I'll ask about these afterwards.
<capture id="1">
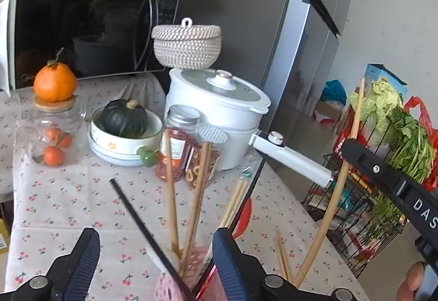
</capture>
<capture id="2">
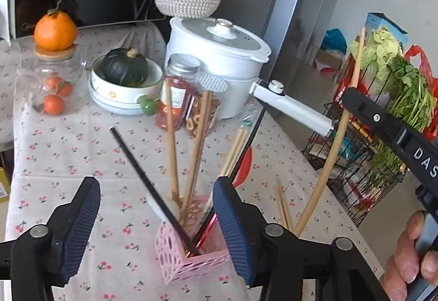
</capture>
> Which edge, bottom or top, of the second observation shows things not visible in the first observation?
Bottom.
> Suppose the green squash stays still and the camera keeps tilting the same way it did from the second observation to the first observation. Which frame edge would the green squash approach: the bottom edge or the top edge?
The bottom edge.
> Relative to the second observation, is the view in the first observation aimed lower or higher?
Higher.
